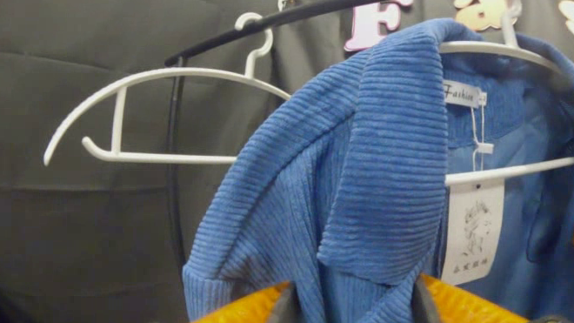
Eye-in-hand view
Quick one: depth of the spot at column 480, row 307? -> 7.4cm
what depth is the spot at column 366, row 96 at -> 9.8cm
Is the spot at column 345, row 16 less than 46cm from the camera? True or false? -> False
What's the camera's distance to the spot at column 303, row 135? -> 12.2cm
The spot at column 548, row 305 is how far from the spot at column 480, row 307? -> 17.5cm
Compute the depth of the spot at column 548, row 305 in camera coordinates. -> 12.7cm
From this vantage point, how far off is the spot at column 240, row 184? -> 12.7cm
